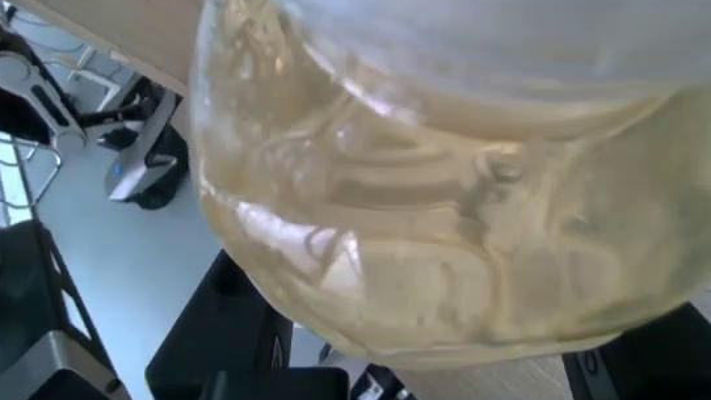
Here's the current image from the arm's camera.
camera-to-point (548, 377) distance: 0.29 m.
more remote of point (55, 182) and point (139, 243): Point (55, 182).
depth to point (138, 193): 1.63 m.
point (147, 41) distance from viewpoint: 0.65 m.
